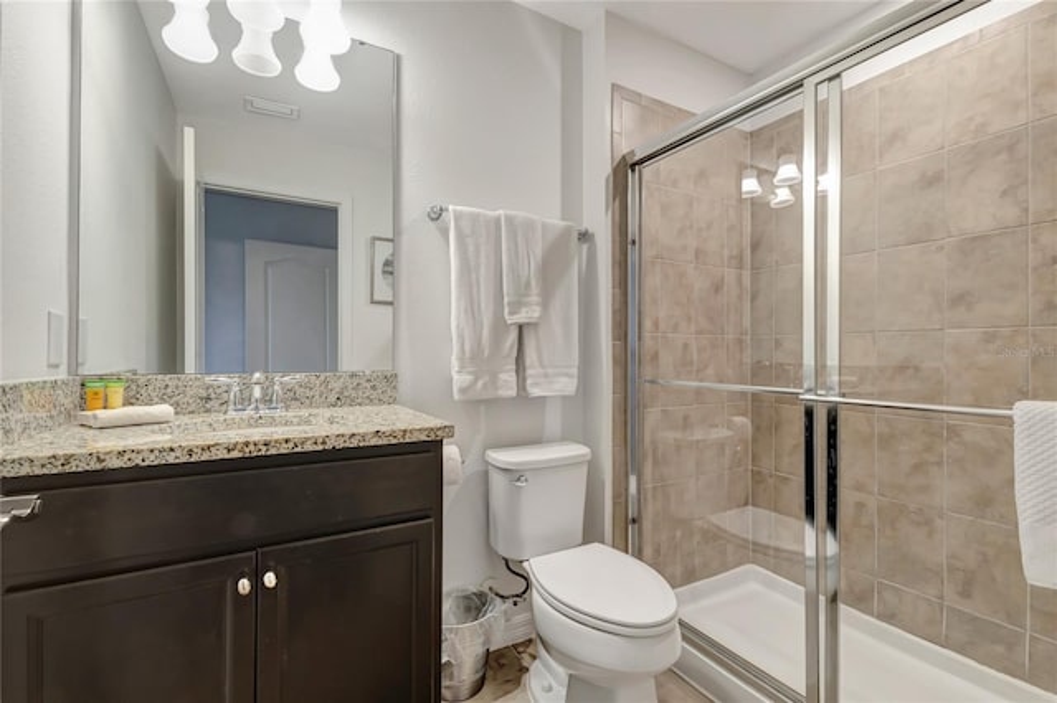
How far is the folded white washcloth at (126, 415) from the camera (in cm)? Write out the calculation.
Endpoints: (77, 421), (175, 411)
True size ~ 23.8 cm
Size in pixels = sqrt((175 - 77)**2 + (421 - 411)**2) = 99 px
Focal length ~ 480 px
Distance = focal length * true size / size in pixels = 480 * 23.8 / 99 = 115.4 cm
